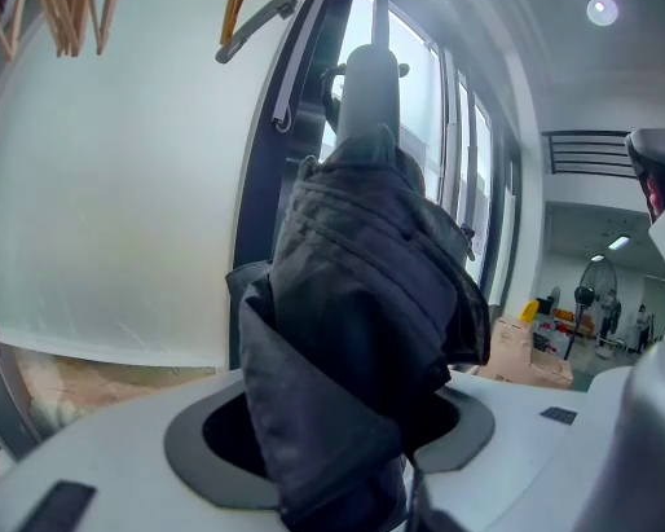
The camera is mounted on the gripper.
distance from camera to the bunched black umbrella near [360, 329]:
6.9cm
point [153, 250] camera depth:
32.4cm
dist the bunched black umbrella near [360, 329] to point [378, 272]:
2.2cm
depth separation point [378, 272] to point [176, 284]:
29.1cm
